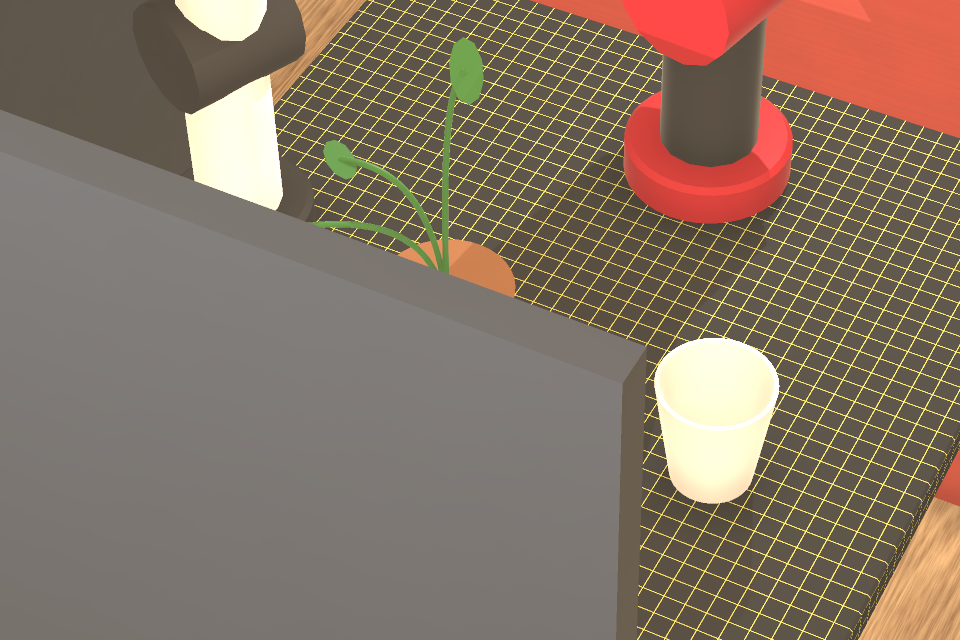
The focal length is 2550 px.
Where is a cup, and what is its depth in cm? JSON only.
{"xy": [715, 399], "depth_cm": 162.8}
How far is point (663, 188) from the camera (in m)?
1.78
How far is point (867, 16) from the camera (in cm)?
212.4
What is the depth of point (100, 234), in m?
1.00
